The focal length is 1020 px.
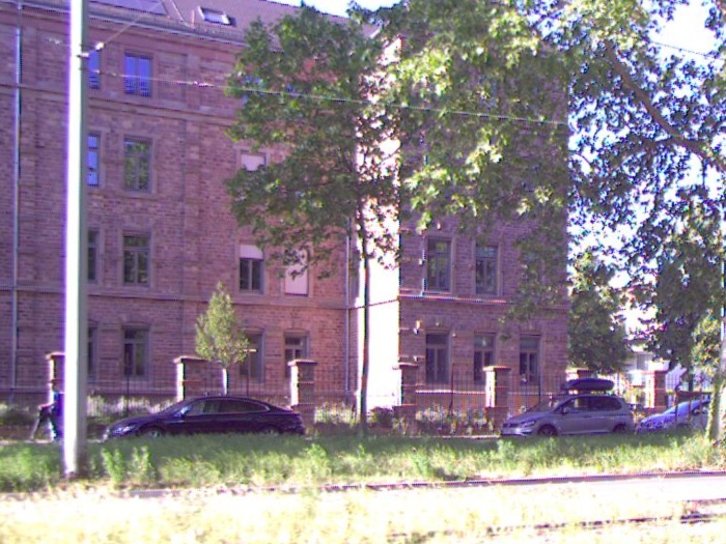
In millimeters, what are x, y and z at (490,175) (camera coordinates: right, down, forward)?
(3261, -2325, 25931)

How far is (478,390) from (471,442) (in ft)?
75.4

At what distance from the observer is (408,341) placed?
1689 inches

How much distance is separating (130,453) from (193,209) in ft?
93.0

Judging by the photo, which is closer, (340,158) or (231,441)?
(231,441)

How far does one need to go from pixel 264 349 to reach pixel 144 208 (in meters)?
7.58

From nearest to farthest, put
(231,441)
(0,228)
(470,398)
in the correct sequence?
(231,441) → (470,398) → (0,228)

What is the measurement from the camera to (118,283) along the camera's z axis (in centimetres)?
4427

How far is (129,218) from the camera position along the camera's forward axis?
44.8 metres

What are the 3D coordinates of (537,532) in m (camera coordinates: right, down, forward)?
(1.56, 2.23, 8.85)

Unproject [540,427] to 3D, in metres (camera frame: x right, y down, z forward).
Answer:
(4.53, 3.79, 25.45)

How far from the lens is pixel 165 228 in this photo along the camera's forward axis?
149 ft

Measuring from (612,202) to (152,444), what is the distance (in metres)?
13.2

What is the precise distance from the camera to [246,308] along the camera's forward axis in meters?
46.2

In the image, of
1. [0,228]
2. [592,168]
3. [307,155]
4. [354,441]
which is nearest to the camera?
[354,441]

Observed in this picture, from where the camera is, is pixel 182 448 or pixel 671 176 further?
pixel 671 176

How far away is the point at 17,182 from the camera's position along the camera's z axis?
43.2 meters

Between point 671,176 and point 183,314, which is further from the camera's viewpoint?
point 183,314

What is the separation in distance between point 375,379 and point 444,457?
24.4m

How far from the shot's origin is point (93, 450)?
18.6 m

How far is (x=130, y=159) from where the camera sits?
4526 centimetres

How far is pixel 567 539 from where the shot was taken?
8467 mm

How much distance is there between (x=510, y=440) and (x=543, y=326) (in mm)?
24131
